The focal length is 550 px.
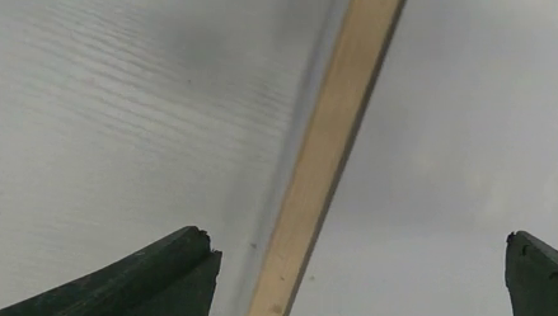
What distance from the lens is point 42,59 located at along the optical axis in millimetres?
203

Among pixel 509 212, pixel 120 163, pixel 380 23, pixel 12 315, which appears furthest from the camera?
pixel 509 212

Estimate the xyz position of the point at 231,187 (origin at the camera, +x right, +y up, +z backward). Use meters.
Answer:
(-0.018, -0.012, -0.229)

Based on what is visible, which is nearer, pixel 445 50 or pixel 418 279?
pixel 445 50

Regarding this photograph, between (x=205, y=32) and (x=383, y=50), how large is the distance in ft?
0.212

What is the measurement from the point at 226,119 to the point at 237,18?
3.9cm

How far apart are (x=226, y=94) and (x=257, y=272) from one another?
8.5 cm

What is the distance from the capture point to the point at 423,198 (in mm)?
237

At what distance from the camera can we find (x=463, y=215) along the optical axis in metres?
0.243

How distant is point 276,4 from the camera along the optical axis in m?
0.196

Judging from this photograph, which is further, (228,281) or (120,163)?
(228,281)

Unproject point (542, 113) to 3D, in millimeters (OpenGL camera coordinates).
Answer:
(112, 19, -220)

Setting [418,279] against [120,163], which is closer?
[120,163]

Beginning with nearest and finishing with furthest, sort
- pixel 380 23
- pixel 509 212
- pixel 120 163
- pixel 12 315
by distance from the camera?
pixel 12 315, pixel 380 23, pixel 120 163, pixel 509 212

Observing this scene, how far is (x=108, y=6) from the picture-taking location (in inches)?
7.68

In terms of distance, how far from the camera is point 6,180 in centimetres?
22.3

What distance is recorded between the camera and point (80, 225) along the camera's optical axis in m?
0.234

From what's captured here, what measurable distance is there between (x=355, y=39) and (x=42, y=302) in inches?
5.52

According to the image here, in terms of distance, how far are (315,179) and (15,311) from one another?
146mm

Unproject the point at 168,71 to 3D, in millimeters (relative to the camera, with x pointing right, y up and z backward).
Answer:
(-38, 30, -206)

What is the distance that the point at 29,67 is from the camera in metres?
0.204

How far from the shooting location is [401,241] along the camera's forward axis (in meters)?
0.248

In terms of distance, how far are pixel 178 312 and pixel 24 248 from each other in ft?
0.448
